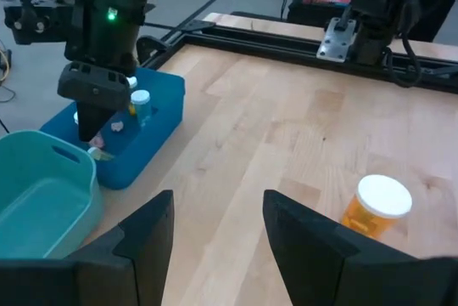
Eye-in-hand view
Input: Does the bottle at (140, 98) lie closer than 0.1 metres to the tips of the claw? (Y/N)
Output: N
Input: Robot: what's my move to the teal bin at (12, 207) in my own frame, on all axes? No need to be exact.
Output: 0.24 metres to the left, 0.12 metres down, 0.20 metres forward
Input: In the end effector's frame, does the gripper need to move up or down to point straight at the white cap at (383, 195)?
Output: Down
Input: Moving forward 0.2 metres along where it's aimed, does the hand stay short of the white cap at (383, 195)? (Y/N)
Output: N
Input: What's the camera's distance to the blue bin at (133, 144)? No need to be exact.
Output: Approx. 0.33 metres
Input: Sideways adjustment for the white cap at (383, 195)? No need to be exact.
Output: 0.16 metres to the right
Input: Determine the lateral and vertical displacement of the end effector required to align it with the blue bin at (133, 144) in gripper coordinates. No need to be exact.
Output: 0.08 metres to the left, 0.05 metres down
